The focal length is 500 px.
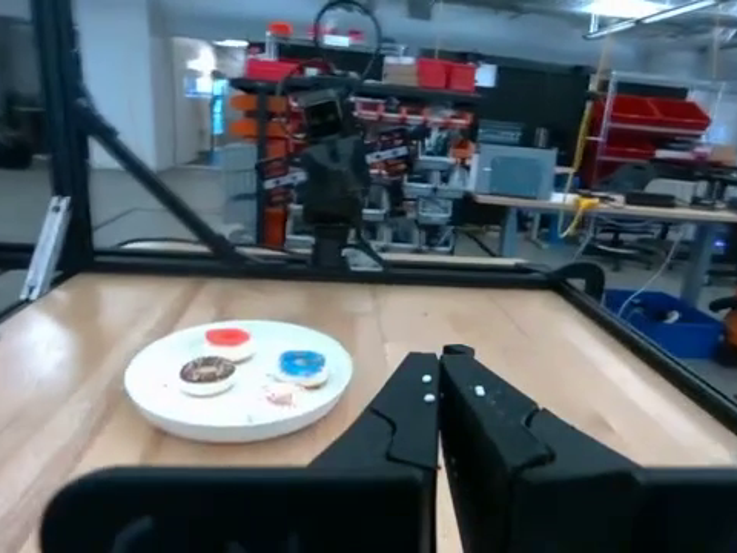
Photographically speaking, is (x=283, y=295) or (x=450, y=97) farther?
(x=450, y=97)

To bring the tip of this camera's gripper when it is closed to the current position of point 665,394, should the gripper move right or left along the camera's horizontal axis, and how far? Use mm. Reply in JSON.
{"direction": "right", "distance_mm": 291}

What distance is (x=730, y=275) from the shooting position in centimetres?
344.7

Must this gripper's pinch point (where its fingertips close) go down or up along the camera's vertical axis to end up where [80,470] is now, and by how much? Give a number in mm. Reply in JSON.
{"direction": "down", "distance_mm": 114}

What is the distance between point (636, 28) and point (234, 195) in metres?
4.242

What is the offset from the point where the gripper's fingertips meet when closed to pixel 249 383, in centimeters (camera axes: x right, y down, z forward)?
(-11.5, 7.1, 31.3)

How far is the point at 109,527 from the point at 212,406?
37.9 centimetres

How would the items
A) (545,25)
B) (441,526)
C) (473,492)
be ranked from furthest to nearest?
(545,25) > (441,526) > (473,492)

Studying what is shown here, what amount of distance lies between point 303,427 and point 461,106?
2.036 m

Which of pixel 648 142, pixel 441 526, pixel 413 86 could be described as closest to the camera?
pixel 441 526

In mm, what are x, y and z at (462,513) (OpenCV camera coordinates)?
(15, 39, 79)

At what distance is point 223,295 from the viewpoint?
667 mm

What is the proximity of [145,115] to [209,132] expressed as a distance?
0.596m

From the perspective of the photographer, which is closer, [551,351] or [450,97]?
[551,351]

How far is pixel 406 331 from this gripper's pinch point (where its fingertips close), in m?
0.492

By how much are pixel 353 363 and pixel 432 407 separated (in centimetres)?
45.0

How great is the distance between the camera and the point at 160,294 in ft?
2.158

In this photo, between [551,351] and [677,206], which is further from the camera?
[677,206]

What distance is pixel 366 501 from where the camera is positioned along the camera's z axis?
0.107ft

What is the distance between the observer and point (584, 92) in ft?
11.821

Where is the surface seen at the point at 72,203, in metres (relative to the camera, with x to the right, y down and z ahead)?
(-0.400, -0.099, 0.682)

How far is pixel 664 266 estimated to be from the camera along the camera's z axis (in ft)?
11.099

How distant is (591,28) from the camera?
4.433 m

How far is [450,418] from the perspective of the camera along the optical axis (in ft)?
0.272

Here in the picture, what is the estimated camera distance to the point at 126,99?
4613 mm

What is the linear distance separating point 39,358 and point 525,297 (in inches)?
24.18

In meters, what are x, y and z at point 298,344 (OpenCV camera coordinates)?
(-0.068, 0.068, 0.491)
